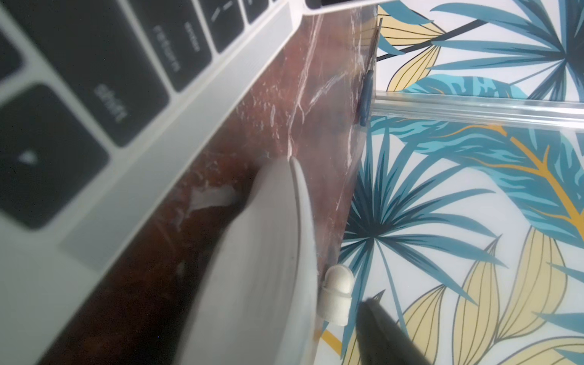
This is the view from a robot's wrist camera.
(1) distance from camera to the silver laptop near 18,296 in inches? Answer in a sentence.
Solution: The camera is 1.6 inches from the silver laptop near 18,296.
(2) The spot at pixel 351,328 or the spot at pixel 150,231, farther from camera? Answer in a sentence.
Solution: It would be the spot at pixel 351,328.
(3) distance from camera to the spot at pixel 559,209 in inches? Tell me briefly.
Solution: Roughly 17.2 inches from the viewpoint.
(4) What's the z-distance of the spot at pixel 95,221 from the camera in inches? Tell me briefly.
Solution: Maybe 1.9 inches.
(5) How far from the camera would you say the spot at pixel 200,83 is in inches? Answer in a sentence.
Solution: It's about 2.6 inches away.
